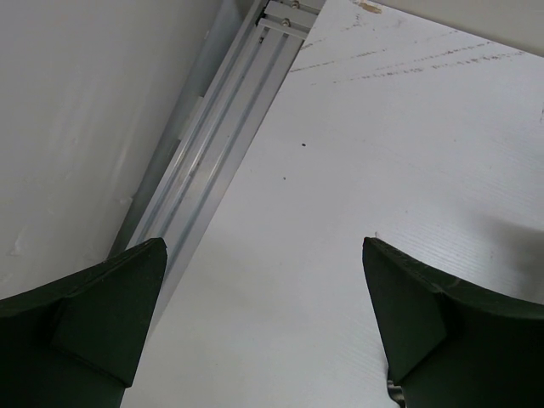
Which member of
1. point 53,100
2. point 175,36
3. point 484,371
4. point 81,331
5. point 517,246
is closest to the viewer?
point 484,371

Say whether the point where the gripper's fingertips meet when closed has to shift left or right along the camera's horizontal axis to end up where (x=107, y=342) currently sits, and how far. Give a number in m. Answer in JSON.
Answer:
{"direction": "left", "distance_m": 0.045}

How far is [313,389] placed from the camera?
36.6cm

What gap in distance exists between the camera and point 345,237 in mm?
386

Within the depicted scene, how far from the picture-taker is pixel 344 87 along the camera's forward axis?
41.4 centimetres

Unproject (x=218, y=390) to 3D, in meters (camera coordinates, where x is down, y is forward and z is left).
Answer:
(0.209, 0.380, 0.065)

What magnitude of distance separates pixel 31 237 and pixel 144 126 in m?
0.20

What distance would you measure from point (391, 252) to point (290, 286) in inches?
10.98

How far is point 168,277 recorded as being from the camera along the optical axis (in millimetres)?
421

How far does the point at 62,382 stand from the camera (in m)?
0.08

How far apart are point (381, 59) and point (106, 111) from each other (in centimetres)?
33.7

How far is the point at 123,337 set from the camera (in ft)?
0.36

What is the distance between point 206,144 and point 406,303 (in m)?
0.39

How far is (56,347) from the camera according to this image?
0.252ft

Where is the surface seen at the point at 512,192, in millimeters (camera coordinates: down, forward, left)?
(-18, 366, -265)

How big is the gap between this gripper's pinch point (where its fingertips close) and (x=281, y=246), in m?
0.25

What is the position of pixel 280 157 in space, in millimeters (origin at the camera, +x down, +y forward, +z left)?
(-63, 413, -8)

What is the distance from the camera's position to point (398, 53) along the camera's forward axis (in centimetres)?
41.0

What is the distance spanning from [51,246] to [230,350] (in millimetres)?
237

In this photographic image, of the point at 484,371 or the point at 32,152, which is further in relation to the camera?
the point at 32,152

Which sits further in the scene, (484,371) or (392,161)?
(392,161)

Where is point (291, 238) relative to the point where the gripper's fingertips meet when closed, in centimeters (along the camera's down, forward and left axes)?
(1.9, 24.6, -2.7)

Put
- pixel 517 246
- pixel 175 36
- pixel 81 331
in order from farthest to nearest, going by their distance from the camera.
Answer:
pixel 175 36 > pixel 517 246 > pixel 81 331

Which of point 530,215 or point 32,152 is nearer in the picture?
point 32,152

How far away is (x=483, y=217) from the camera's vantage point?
367 mm

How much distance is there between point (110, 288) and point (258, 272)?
30.0 centimetres

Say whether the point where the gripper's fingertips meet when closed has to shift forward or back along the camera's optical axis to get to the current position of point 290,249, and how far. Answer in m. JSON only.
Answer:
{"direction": "forward", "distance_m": 0.244}
